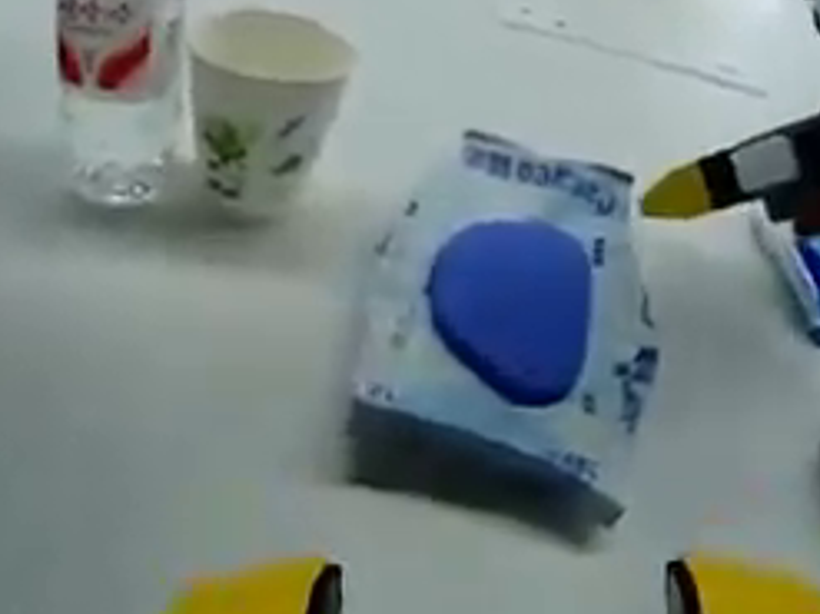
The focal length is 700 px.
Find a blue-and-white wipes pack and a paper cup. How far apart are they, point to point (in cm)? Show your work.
Blue-and-white wipes pack: pixel (502, 380), depth: about 27.5 cm
Paper cup: pixel (273, 117), depth: about 26.7 cm
Offset across the image: about 13.9 cm
Depth offset = 27.5 - 26.7 = 0.8 cm
Total distance = sqrt(offset across the image^2 + depth offset^2) = sqrt(13.9^2 + 0.8^2) = 13.9 cm
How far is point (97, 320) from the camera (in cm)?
24.2
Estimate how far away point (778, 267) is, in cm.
42.5
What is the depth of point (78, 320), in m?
0.24
